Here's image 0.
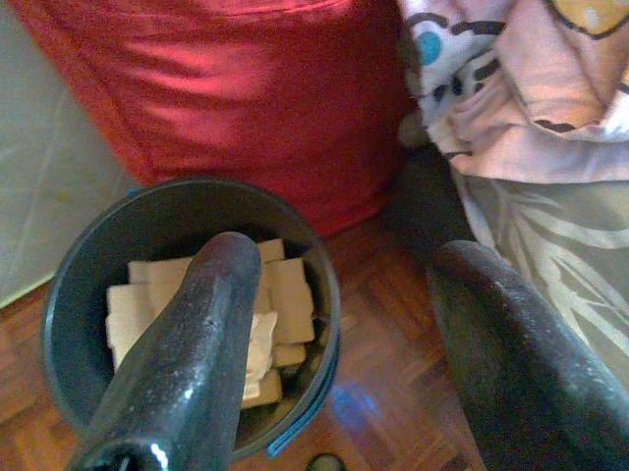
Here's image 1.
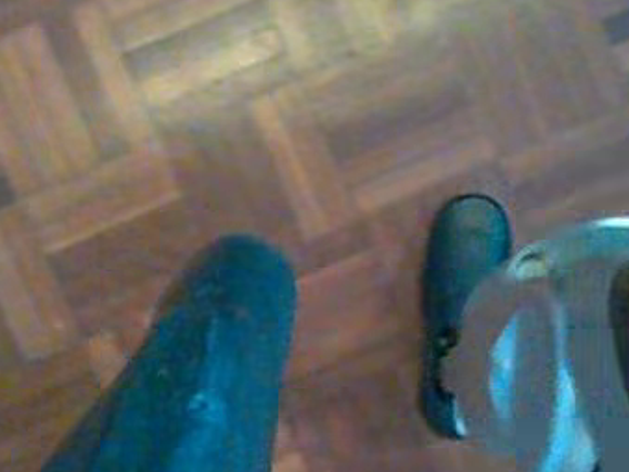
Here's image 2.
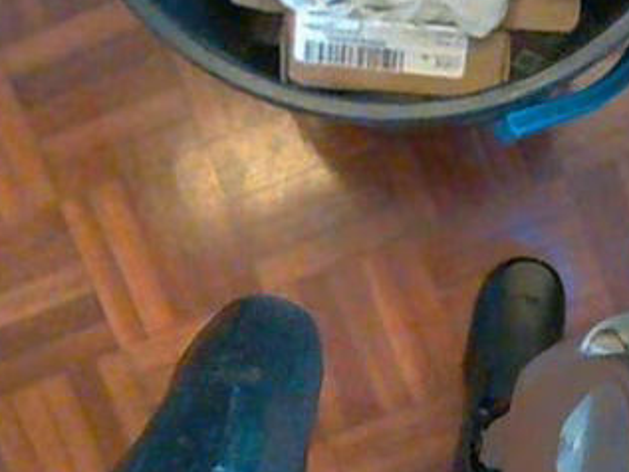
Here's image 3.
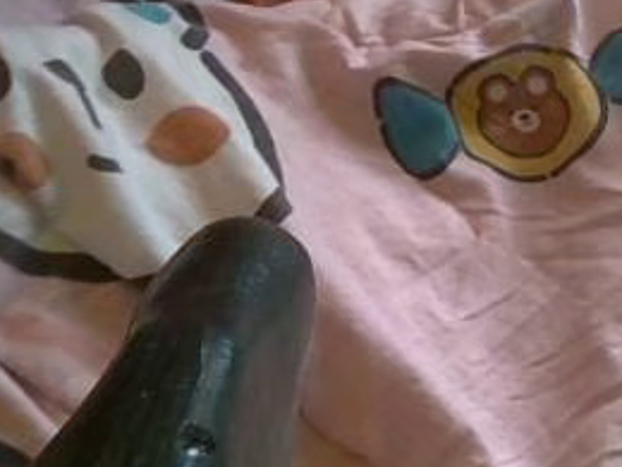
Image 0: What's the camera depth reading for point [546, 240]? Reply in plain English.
The camera sees point [546, 240] at a depth of 385 millimetres.

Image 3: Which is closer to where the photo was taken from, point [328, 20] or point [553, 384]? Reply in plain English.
From the camera's viewpoint, the closer of point [328, 20] and point [553, 384] is point [553, 384].

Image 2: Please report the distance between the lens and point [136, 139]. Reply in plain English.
The distance between the lens and point [136, 139] is 667 millimetres.

